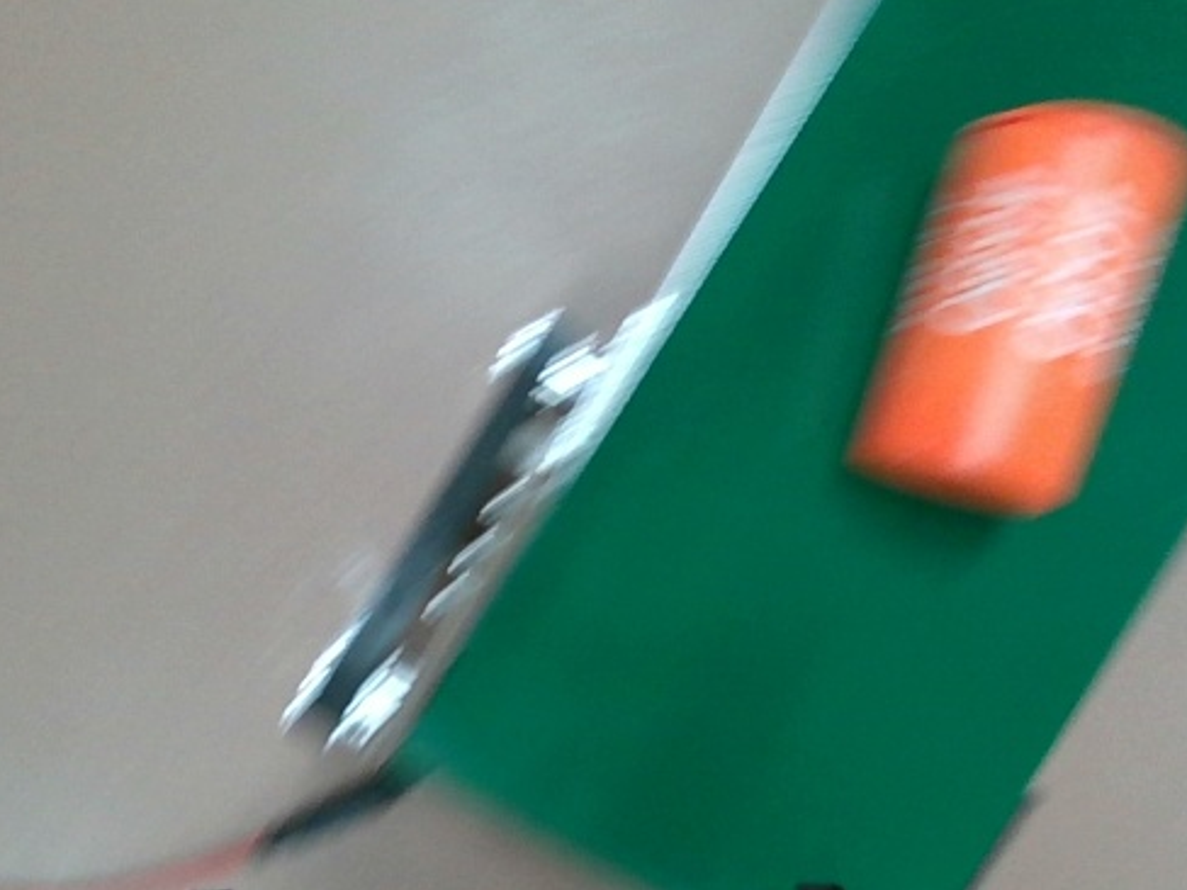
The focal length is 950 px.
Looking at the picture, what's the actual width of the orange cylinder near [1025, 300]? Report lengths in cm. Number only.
6.0
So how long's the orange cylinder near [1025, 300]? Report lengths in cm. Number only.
9.6
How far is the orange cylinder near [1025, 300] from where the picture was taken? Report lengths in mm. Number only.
217
